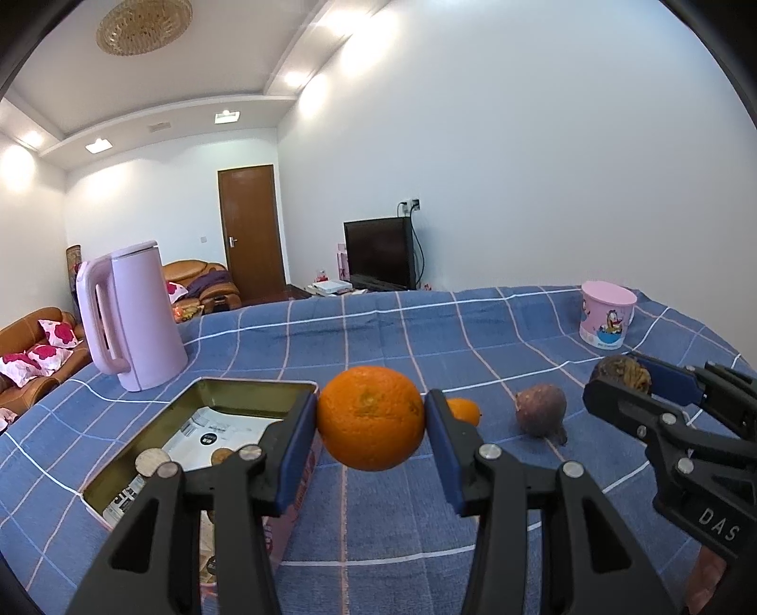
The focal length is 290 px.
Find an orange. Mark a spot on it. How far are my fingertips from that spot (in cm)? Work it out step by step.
Where the fingertips would meet: at (369, 399), depth ≈ 13.1 cm
Orange: at (372, 417), depth ≈ 10.2 cm
Forward = object depth − fingertip depth = 10.2 − 13.1 = -2.9 cm
Right of the fingertips ≈ 0.1 cm
Down from the fingertips ≈ -0.1 cm
Distance = √(forward² + right² + down²) = √((-2.9)² + 0.1² + (-0.1)²) = 2.9 cm
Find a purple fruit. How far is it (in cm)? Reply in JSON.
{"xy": [541, 409], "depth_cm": 20.0}
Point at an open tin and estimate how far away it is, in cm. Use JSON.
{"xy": [198, 426], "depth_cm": 25.5}
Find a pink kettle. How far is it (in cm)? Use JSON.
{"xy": [132, 317], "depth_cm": 31.1}
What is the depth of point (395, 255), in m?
1.75
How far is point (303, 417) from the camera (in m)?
0.10
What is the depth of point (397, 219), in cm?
163.4
